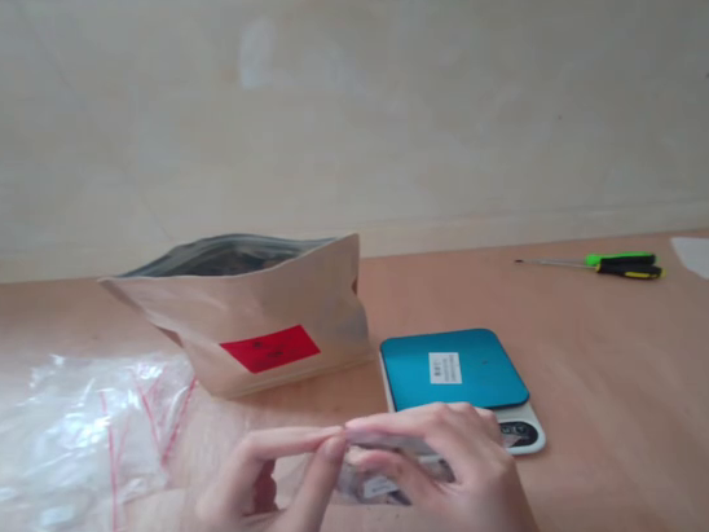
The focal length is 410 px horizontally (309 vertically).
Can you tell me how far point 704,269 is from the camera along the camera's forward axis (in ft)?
1.771

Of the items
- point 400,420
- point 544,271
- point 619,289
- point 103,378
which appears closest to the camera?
point 400,420

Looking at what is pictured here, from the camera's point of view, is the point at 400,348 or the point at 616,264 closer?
the point at 400,348

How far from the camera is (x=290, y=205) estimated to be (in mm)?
568

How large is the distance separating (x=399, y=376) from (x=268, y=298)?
18.5 centimetres

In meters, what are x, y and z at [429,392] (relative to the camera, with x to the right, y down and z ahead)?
(0.070, 0.157, 0.364)

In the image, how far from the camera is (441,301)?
532mm

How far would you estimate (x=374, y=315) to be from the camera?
523 mm

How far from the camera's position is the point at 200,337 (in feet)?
1.060

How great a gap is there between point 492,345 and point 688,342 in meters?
0.233

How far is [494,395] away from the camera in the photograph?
35.2 centimetres

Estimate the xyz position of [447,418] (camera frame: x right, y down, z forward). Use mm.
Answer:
(47, 103, 194)

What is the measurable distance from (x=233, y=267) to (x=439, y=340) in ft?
0.754

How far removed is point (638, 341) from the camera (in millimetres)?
432

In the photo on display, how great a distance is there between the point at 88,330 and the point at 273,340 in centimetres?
35.5

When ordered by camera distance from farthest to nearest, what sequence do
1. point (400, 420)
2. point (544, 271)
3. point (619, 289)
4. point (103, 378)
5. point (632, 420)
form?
point (544, 271) > point (619, 289) > point (103, 378) > point (632, 420) > point (400, 420)

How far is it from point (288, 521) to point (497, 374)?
269 mm

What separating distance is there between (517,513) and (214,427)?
305 millimetres

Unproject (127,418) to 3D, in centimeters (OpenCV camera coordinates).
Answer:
(-21.1, 18.8, 37.4)

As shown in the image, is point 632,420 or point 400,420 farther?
point 632,420

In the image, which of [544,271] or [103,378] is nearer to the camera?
[103,378]

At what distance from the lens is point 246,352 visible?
13.01 inches

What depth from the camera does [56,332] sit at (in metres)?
0.550
